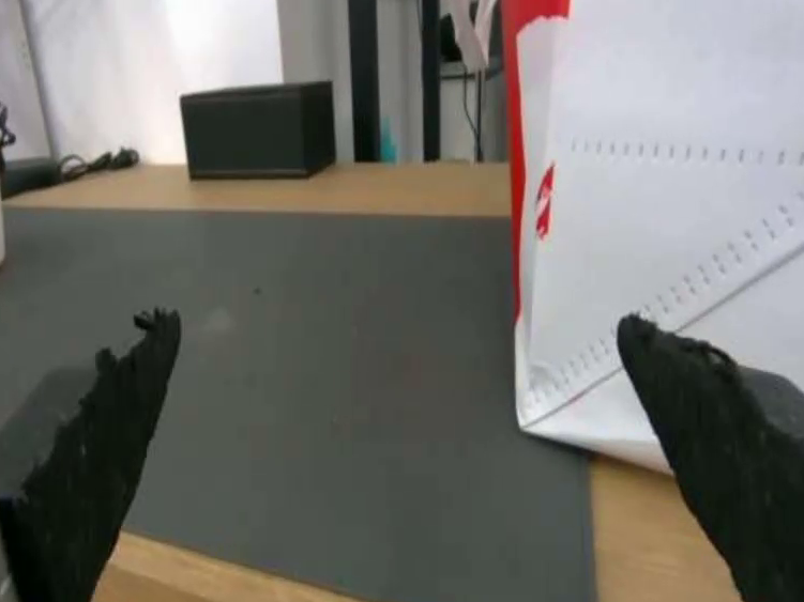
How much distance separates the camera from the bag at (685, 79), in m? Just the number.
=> 0.174
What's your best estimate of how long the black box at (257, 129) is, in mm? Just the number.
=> 228
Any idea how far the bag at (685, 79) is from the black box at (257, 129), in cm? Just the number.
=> 65.0
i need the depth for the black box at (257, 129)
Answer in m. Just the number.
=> 0.751
